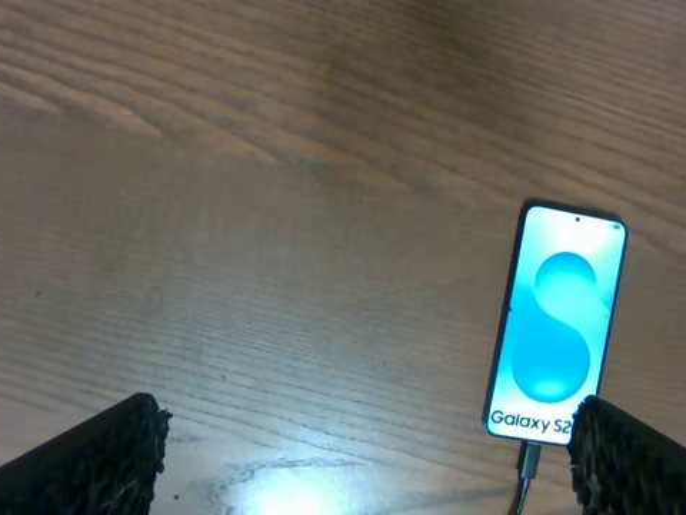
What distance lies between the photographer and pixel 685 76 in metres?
0.309

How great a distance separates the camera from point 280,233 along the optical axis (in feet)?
0.978

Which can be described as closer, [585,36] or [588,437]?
[588,437]

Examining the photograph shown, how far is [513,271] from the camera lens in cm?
30.1

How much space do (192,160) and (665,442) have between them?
0.282 metres

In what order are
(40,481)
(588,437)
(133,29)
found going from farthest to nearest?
(133,29) → (588,437) → (40,481)

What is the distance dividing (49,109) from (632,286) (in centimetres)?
39.5

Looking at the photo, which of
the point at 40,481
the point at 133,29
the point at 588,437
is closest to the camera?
the point at 40,481

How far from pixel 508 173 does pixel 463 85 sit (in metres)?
0.065

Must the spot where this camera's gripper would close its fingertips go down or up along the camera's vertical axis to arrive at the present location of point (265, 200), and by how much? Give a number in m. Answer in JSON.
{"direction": "up", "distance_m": 0.070}

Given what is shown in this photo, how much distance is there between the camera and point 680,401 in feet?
1.030

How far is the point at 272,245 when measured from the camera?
0.298 meters

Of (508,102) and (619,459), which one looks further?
(508,102)

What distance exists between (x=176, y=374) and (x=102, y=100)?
0.571 feet

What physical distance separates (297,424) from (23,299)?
0.604 ft

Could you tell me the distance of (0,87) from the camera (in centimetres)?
28.9

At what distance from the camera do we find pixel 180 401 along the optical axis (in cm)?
29.7

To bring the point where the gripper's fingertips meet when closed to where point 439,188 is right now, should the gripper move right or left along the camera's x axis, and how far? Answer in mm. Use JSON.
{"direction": "right", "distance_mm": 59}

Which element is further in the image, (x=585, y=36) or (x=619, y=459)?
(x=585, y=36)

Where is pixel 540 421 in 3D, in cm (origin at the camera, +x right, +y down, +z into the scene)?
(13.2, 10.9, 30.1)

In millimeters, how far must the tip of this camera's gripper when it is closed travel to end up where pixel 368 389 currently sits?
215

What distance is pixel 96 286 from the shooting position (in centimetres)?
29.4

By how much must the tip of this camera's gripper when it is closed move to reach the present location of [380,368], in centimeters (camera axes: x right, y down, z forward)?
(2.0, 3.9, 20.8)

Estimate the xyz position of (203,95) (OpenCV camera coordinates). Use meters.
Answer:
(-0.086, -0.101, 0.294)

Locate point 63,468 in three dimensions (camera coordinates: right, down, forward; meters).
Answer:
(-0.040, 0.030, 0.069)

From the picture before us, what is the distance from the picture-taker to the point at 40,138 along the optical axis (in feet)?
0.952

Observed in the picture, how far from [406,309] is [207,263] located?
0.425 feet
